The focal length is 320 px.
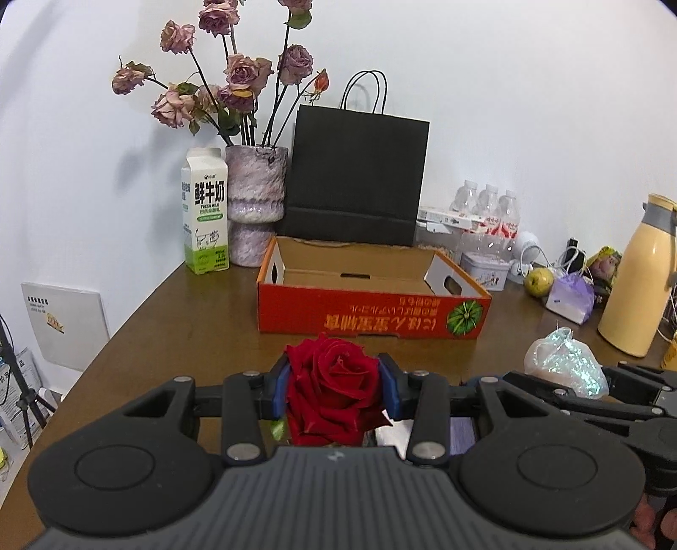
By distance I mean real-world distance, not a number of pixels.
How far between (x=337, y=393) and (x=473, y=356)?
34.6 cm

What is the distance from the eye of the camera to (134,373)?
292mm

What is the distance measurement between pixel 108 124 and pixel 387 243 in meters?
0.756

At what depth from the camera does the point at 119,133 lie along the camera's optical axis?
1.917 feet

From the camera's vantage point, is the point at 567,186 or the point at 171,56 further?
the point at 567,186

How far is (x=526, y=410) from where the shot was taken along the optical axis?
0.251ft

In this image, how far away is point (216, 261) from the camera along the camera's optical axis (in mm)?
580

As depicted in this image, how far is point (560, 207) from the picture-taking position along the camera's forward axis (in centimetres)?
72.4

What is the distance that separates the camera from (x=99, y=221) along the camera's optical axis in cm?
66.3

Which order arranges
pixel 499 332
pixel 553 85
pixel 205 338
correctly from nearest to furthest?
pixel 205 338
pixel 499 332
pixel 553 85

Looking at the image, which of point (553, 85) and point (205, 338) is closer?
point (205, 338)

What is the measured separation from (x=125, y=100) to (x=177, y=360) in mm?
675

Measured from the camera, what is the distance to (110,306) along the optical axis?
758mm

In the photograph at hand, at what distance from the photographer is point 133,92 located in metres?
0.549

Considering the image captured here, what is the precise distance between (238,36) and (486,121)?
2.032 ft

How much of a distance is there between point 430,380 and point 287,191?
56.1 centimetres

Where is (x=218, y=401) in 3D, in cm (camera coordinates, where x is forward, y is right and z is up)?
(9.4, -3.9, -4.0)

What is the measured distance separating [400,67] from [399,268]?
45.9 centimetres

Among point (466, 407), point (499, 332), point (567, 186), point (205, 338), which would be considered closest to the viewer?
point (466, 407)

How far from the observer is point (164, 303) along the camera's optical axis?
0.449 meters

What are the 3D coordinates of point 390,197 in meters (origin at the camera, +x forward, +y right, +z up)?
(0.586, 0.104, 0.162)

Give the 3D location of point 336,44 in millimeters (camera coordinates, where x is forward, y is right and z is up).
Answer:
(556, -1, 526)

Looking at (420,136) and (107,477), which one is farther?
(420,136)
